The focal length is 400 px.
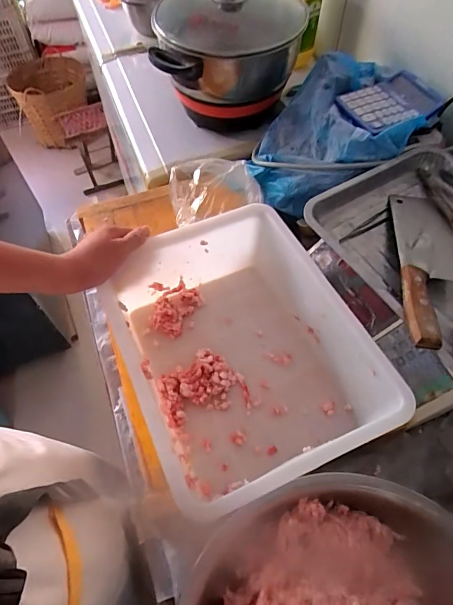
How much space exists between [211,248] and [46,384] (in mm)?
1147

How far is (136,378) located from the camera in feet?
1.493

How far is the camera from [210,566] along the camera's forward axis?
0.459 meters

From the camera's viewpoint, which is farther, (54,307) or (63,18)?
(63,18)

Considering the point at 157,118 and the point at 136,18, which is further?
the point at 157,118

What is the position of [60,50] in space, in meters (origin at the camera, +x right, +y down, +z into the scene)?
(-0.859, -1.296, 2.111)

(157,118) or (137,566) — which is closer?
(137,566)

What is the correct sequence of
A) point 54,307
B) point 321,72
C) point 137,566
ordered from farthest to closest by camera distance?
1. point 54,307
2. point 321,72
3. point 137,566

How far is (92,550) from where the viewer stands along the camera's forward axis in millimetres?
401

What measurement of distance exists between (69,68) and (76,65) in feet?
0.127

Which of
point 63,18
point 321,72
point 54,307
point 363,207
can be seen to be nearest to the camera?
point 363,207

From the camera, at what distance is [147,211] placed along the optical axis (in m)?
0.788

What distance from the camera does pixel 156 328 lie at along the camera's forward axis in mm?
615

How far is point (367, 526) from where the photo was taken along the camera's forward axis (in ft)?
1.473

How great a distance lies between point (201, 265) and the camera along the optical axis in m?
0.645

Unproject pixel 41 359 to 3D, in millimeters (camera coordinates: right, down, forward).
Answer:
(-720, 223, 1513)

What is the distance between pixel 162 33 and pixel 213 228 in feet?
1.316

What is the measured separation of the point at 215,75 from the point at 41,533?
0.793m

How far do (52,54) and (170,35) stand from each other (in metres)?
1.784

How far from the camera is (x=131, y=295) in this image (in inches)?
24.45

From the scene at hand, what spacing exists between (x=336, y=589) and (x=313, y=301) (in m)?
0.341

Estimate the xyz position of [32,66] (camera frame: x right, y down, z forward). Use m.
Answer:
(-1.003, -1.213, 2.099)

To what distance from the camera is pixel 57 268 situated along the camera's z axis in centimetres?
47.9
